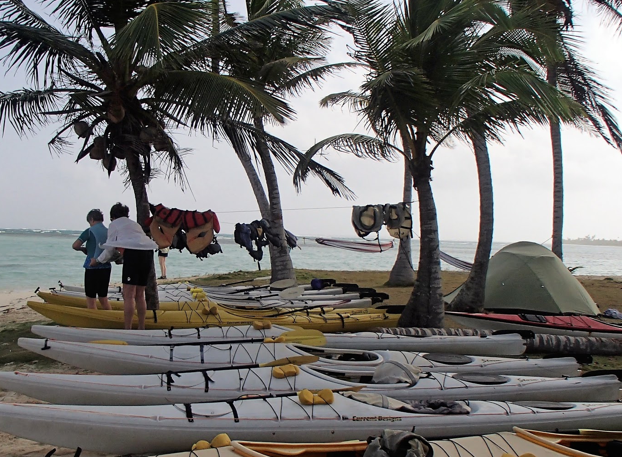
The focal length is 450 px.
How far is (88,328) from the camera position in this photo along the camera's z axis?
624 cm

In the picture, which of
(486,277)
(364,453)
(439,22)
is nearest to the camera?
(364,453)

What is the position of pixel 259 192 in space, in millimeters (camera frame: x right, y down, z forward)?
(-1310, -912, 11522)

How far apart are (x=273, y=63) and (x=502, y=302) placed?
6830 millimetres

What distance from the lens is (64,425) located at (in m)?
3.01

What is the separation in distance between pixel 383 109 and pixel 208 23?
280 cm

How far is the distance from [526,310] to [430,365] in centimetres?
467

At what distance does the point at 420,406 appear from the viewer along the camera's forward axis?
3646 millimetres

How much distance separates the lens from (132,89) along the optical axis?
650 cm

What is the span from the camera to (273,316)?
23.7ft

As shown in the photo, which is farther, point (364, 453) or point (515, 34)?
point (515, 34)

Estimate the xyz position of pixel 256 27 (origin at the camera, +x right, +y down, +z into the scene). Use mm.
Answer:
(-768, -2839, 6293)

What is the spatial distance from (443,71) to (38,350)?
21.3 feet

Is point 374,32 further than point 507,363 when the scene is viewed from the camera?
Yes

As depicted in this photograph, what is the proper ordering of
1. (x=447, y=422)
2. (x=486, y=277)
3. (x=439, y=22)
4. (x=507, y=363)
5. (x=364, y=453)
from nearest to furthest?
1. (x=364, y=453)
2. (x=447, y=422)
3. (x=507, y=363)
4. (x=439, y=22)
5. (x=486, y=277)

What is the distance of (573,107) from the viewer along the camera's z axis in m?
6.22

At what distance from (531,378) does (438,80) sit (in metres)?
4.56

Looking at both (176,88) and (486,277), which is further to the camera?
(486,277)

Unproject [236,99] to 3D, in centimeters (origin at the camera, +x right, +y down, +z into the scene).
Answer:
(-102, -176, 609)

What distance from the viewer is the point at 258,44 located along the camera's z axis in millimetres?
6655

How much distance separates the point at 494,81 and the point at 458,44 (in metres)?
1.22

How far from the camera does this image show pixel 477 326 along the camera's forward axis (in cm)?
713

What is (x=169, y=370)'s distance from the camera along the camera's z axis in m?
4.59
